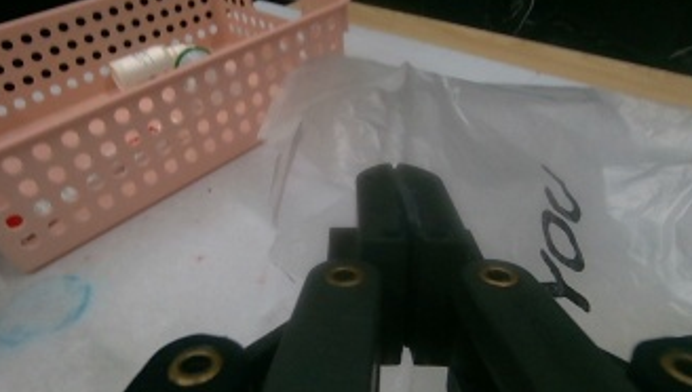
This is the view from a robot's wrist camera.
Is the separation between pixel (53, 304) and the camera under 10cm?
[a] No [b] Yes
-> [a]
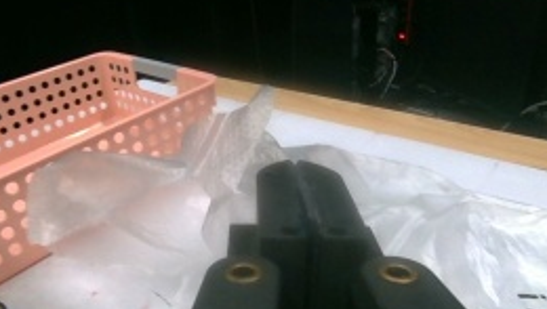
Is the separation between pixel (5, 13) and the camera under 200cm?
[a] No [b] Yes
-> [b]
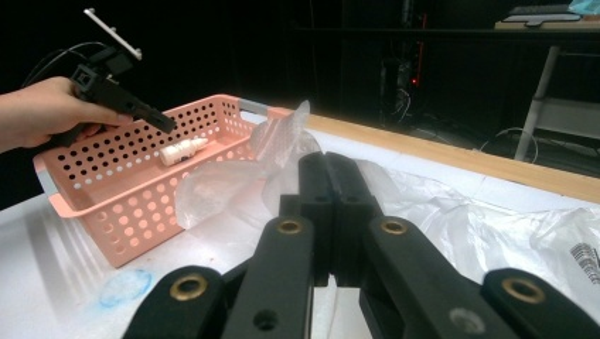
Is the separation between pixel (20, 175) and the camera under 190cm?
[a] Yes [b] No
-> [a]
